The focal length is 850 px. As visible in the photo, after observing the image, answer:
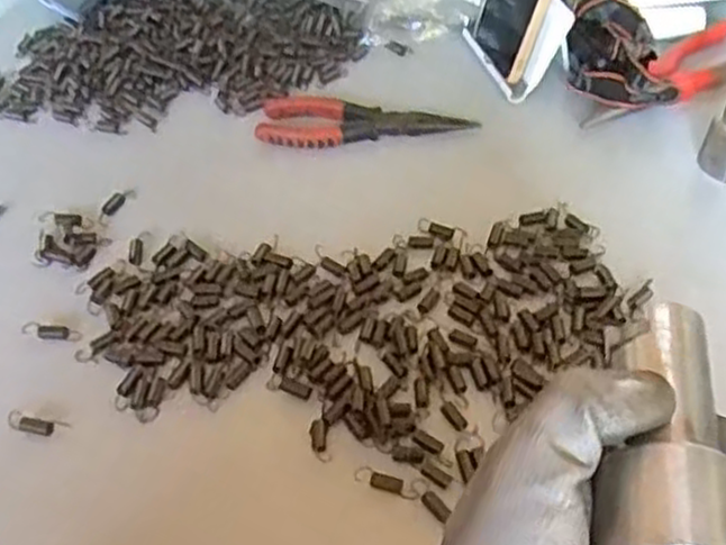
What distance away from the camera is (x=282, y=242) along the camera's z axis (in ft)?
1.86

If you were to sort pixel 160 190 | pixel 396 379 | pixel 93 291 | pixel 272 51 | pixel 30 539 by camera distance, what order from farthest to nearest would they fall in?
pixel 272 51, pixel 160 190, pixel 93 291, pixel 396 379, pixel 30 539

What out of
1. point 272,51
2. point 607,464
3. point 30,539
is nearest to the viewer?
point 607,464

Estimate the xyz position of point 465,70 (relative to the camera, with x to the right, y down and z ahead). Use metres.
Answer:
(0.082, -0.162, 0.684)

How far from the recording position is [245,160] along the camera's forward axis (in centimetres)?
62.1

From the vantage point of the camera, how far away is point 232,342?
512 mm

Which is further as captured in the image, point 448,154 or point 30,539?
point 448,154

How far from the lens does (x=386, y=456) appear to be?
0.45 m

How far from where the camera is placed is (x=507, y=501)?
0.24 metres

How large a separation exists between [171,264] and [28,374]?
0.11m

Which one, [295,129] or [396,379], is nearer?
[396,379]

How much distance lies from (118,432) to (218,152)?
23.5cm

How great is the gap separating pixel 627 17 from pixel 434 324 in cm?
32.9

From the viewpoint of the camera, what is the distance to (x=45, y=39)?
0.73 meters

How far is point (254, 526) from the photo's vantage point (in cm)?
43.3

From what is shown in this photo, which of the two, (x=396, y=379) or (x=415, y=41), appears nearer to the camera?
(x=396, y=379)

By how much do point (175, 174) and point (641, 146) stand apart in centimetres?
33.9

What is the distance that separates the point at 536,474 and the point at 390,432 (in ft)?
0.75

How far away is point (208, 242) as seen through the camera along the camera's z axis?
0.57m

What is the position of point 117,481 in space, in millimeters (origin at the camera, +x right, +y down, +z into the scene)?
(-131, 112, 457)

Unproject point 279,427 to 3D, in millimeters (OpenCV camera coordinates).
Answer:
(-46, 86, 472)

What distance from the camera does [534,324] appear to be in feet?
1.66

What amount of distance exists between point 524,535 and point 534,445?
2.5cm
